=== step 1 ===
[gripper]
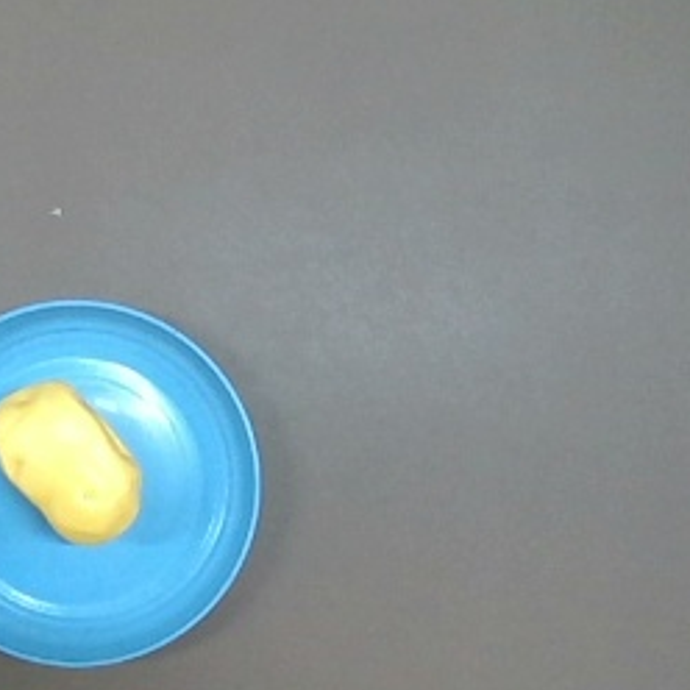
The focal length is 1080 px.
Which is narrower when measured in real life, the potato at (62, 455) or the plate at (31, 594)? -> The potato
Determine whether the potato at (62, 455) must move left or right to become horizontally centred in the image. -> Right
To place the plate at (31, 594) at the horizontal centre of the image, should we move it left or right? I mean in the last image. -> Right
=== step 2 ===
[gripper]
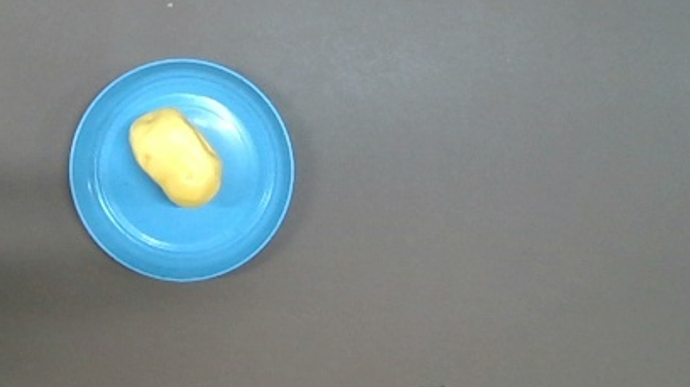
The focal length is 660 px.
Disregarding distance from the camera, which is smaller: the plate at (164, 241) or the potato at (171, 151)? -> The potato
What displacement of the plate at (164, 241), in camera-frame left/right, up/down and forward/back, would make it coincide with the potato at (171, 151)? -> Right by 1.3 centimeters, up by 8.0 centimeters and back by 5.0 centimeters
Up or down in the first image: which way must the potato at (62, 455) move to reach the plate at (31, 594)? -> Down
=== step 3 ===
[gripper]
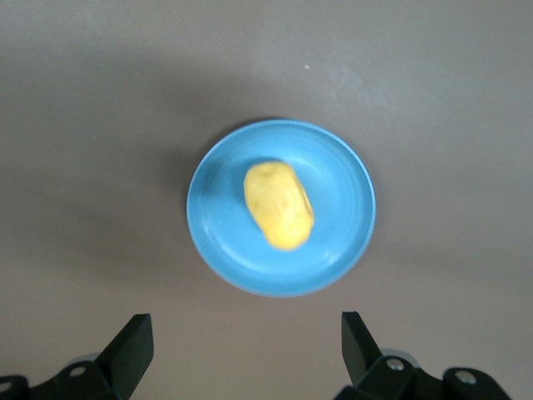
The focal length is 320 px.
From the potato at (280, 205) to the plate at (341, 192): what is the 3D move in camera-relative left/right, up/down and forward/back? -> Right by 6.6 centimeters, up by 1.3 centimeters and forward by 3.8 centimeters
